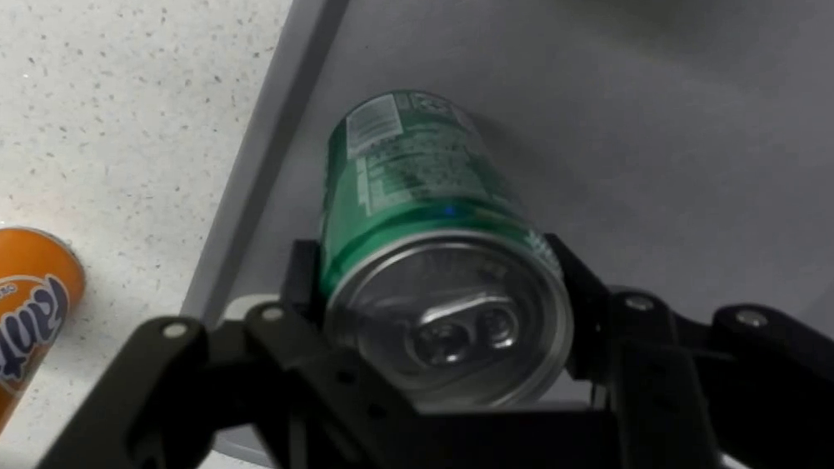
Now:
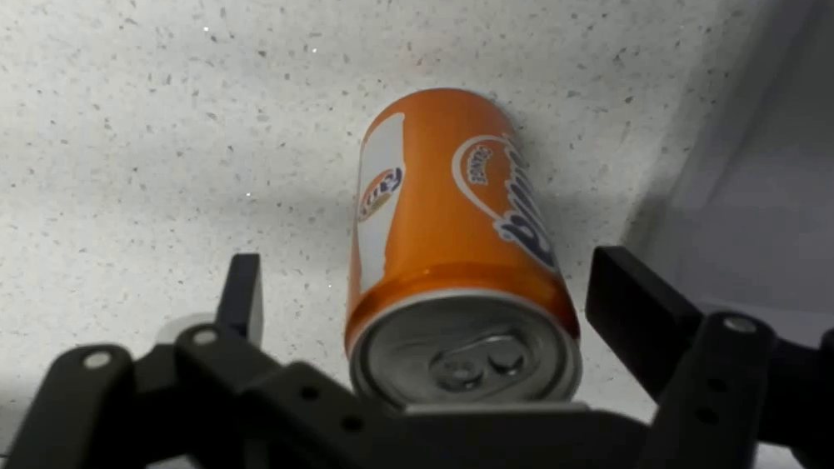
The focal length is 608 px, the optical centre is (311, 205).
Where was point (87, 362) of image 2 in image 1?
on the gripper
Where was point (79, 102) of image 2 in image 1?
out of view
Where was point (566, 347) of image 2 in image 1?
out of view
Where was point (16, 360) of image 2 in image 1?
out of view
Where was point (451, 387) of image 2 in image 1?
out of view
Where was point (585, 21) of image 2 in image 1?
[126, 213]
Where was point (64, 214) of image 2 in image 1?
out of view
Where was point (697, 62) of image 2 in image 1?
[196, 255]
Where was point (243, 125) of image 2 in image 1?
out of view
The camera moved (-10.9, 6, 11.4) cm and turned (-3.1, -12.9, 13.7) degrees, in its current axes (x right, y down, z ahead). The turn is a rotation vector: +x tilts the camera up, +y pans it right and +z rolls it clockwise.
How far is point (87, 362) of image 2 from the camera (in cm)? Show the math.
Same point in image 1: it moves with the camera, so can't triangulate
Estimated depth ~ 10.6 cm
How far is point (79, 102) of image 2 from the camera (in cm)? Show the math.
Same point in image 1: out of view, so can't triangulate
Estimated depth ~ 23.3 cm
